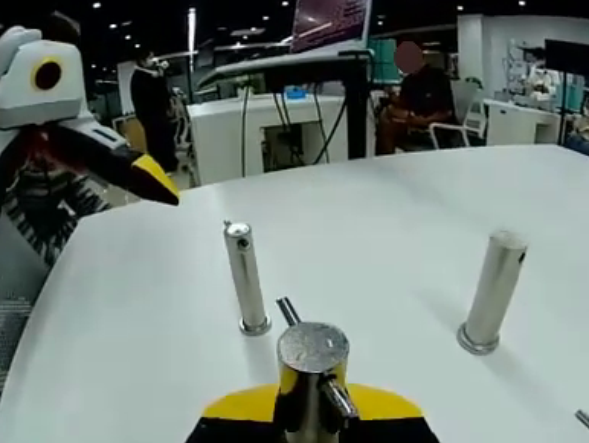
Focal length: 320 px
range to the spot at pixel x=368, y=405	8.7 cm
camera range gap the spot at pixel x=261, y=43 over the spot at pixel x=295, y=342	501.7 cm
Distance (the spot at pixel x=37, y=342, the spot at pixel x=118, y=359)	8.0 cm
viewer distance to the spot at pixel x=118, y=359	15.5 cm
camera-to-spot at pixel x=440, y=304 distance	18.3 cm
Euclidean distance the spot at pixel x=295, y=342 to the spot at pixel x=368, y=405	3.4 cm
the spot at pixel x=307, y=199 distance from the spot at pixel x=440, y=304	21.0 cm
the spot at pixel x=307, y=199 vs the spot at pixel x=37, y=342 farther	the spot at pixel x=307, y=199
